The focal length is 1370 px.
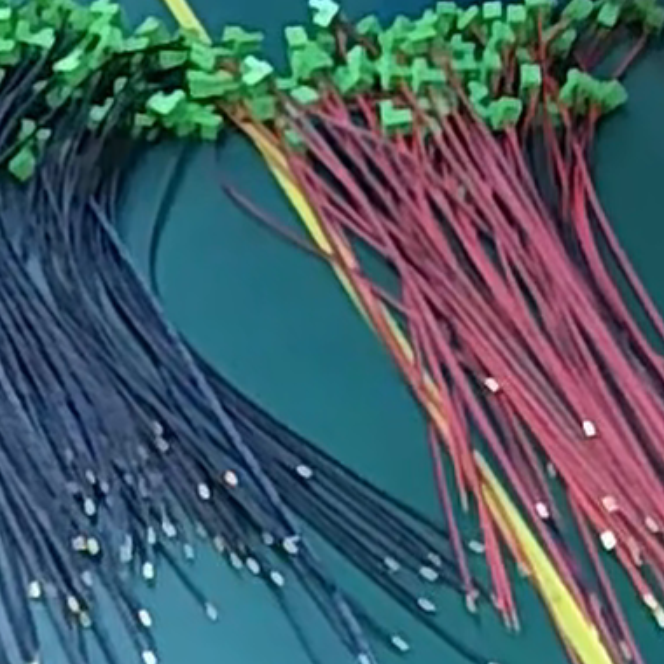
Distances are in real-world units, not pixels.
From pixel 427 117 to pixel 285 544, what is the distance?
265 mm

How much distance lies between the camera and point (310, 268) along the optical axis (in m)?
0.639

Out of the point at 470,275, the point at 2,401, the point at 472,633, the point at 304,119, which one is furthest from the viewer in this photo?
the point at 304,119

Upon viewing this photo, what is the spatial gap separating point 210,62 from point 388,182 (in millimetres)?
123

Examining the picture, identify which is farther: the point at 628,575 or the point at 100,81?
the point at 100,81

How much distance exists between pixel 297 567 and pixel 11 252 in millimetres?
211

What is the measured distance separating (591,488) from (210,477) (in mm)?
147

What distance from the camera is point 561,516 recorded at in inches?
20.82

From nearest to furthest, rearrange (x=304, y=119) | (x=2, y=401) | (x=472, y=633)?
(x=472, y=633), (x=2, y=401), (x=304, y=119)

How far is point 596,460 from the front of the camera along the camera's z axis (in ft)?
1.793

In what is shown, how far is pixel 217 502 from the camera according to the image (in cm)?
52.8

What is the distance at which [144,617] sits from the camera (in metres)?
0.492

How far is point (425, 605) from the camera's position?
502 mm

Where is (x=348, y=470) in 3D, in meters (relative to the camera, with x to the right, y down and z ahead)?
(0.007, 0.054, 0.543)

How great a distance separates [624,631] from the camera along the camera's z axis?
49.2 cm

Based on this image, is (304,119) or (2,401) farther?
(304,119)

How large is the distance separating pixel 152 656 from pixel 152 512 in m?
0.060

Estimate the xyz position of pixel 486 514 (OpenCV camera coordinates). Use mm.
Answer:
(59, 69, 529)

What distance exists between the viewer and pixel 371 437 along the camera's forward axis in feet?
1.824

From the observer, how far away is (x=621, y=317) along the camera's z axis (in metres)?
0.600

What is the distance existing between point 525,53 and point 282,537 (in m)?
0.337

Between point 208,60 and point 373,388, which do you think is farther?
point 208,60

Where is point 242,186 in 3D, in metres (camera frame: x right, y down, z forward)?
(-0.045, -0.073, 0.690)
